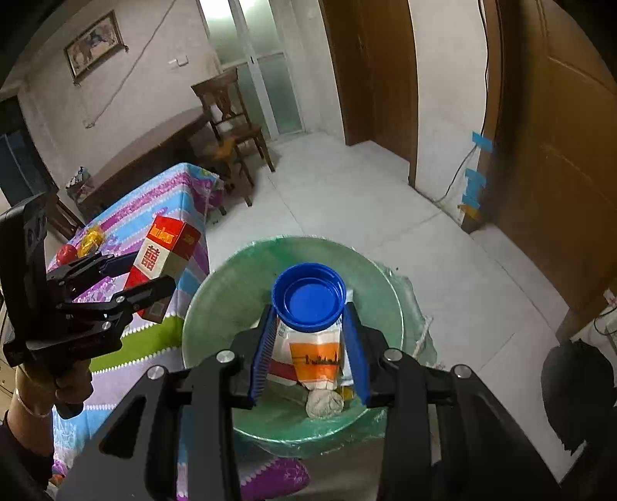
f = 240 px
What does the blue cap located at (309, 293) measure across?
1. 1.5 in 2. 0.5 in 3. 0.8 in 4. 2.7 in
1. 1.5 in
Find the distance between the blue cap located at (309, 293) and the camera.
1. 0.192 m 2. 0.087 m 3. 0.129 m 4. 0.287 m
3. 0.129 m
